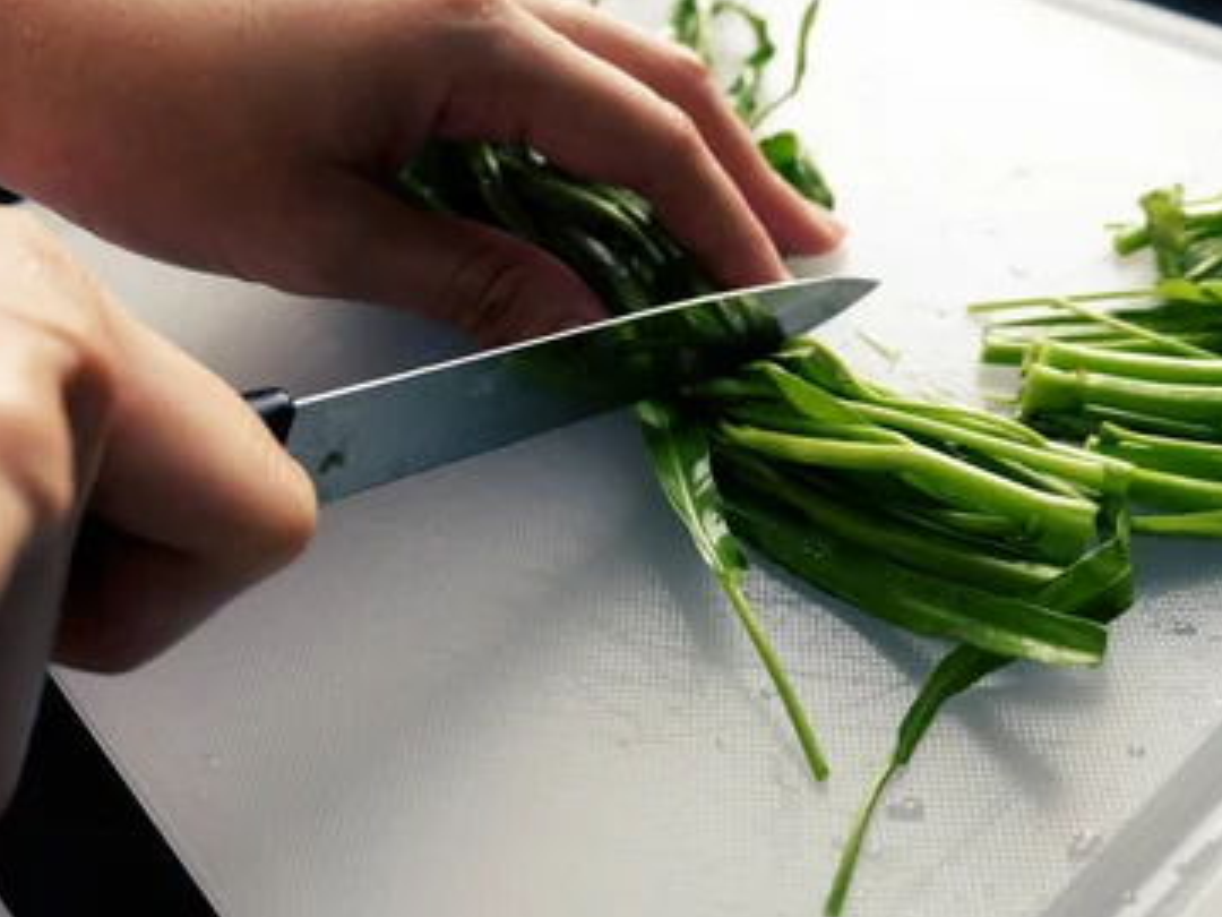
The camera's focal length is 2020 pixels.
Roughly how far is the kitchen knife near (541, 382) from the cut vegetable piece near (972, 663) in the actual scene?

9.0 cm

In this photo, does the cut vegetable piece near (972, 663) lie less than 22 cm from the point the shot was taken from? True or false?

false

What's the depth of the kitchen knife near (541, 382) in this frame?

36.3 cm

